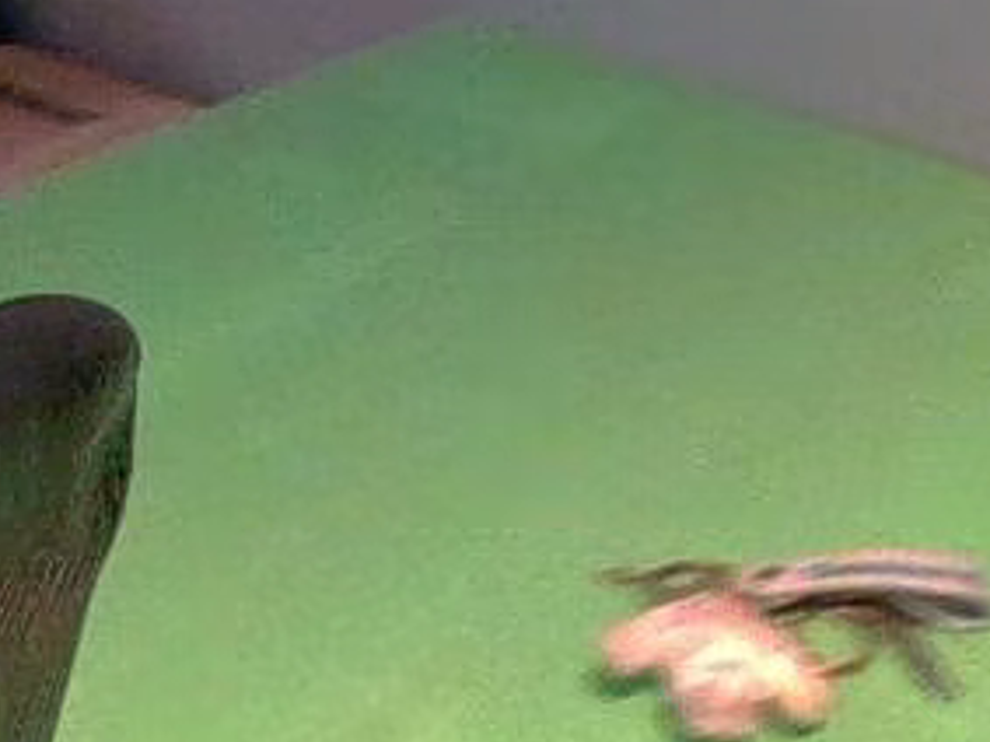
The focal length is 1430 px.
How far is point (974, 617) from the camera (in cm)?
36.3
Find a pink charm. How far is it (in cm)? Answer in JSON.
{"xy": [729, 666], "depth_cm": 33.2}
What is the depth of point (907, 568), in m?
0.366
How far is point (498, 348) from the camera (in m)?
0.478
